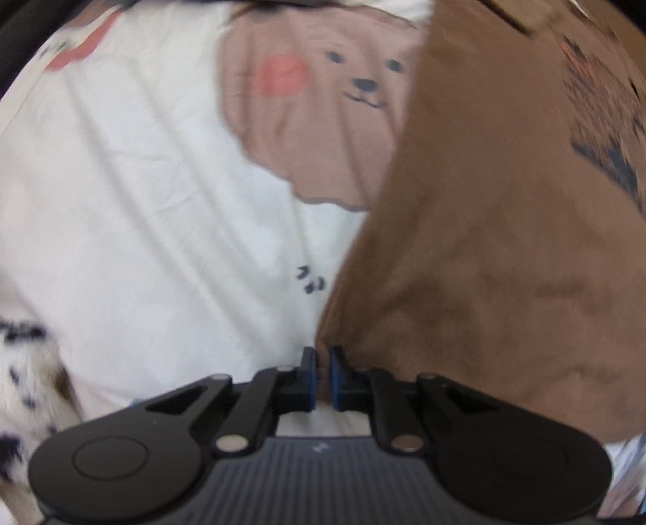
<question>In this photo, does the surface at (132, 133) lie less than 0.24 m from the point the shot was taken from? Reply YES or NO.</question>
<answer>YES</answer>
<question>Give me the depth of the surface at (118, 378).</question>
<answer>0.150 m</answer>
<question>Estimate the camera's range to the brown T-shirt seen at (504, 250).</question>
<answer>0.150 m</answer>
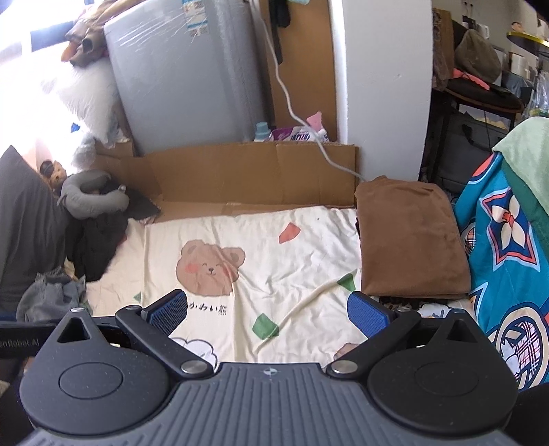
<question>In this photo, does the flat brown suede-like garment seen at (411, 240) lie less than 1.1 m from the point the shot was taken from? Reply YES or NO.</question>
<answer>YES</answer>
<question>Give me the depth of the surface at (100, 290).</question>
<answer>0.625 m</answer>
<question>Estimate the camera's range to the surface at (298, 32).</question>
<answer>0.662 m</answer>
